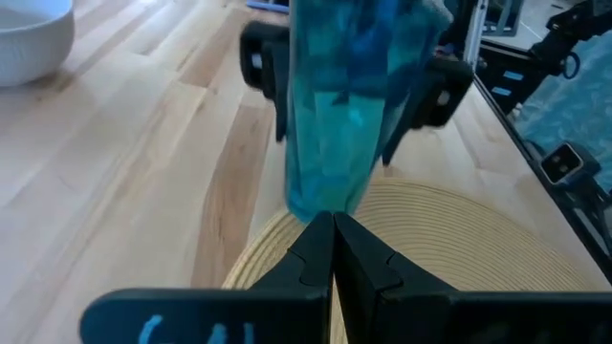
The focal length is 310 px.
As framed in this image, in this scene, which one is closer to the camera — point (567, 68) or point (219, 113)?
point (219, 113)

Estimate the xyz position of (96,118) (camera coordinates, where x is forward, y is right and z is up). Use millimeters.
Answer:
(316, -219, 59)

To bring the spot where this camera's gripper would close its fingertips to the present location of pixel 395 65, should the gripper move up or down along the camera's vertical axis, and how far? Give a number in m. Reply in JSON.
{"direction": "up", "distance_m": 0.073}

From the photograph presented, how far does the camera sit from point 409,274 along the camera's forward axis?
64 millimetres

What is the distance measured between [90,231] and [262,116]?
0.22 m

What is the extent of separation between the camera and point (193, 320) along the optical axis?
3.5 cm

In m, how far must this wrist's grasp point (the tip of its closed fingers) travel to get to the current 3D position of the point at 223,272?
0.16

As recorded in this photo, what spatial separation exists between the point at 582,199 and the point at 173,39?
592 millimetres

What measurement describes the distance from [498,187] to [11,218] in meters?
0.49

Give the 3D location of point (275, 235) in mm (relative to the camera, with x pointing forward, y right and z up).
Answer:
(264, -28, -52)

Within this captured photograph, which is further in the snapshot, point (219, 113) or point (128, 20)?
point (128, 20)

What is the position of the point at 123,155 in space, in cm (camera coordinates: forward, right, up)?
(29.1, -17.4, 1.8)

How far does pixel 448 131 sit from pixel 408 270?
1.439 ft

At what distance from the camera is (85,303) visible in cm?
20.0

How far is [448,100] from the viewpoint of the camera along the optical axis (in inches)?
9.97

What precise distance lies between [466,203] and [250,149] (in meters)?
0.25

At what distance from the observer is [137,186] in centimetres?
27.0

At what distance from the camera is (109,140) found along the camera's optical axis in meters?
0.30

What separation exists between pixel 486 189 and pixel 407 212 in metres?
0.13

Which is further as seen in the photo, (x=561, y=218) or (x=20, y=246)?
(x=561, y=218)

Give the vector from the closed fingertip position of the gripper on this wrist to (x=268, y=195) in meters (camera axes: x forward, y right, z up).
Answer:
(0.187, -0.048, -0.001)

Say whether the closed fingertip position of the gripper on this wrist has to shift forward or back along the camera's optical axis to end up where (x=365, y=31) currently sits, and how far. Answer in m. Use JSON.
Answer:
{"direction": "forward", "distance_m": 0.029}

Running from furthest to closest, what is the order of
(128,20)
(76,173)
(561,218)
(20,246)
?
(128,20) → (561,218) → (76,173) → (20,246)

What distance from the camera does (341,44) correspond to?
5.64 inches

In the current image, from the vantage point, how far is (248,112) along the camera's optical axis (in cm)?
37.9

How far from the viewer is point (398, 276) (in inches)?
2.47

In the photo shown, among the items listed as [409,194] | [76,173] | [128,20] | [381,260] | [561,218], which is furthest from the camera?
[128,20]
